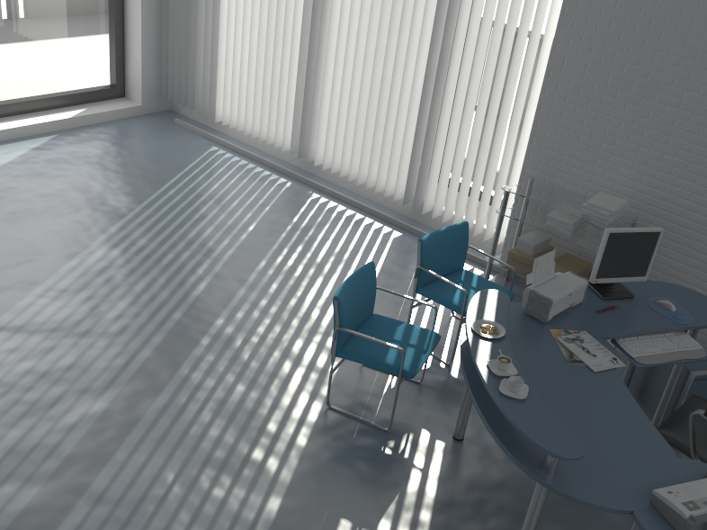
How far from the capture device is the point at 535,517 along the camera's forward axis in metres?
3.18

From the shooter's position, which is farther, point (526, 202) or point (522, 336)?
point (526, 202)

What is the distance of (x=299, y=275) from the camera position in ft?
18.8

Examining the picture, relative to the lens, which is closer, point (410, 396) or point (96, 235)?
point (410, 396)

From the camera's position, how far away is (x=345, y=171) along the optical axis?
706 centimetres

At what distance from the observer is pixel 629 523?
3940mm

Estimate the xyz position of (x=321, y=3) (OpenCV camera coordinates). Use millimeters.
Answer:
(-264, -2182, 6720)

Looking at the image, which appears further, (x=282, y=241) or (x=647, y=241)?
(x=282, y=241)

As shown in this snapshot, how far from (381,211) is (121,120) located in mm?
2945

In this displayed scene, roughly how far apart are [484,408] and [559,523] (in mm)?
952

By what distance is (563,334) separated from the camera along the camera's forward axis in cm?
400

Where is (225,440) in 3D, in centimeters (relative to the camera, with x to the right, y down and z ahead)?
(-66, 91, 413)

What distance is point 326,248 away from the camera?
20.2 ft

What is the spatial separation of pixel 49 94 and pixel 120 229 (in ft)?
8.10

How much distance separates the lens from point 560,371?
3.71 m

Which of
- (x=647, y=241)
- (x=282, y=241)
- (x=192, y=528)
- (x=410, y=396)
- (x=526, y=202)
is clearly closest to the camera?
(x=192, y=528)

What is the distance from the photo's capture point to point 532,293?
4062 mm

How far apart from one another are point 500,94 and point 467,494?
3.15 m

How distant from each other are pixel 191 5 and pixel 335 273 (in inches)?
131

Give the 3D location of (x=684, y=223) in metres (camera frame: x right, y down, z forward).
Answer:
(2.17, -0.27, 5.15)

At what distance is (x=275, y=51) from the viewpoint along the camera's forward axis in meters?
7.10

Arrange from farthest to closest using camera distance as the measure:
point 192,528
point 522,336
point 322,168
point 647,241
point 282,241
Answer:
point 322,168
point 282,241
point 647,241
point 522,336
point 192,528

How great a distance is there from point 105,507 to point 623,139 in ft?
12.7
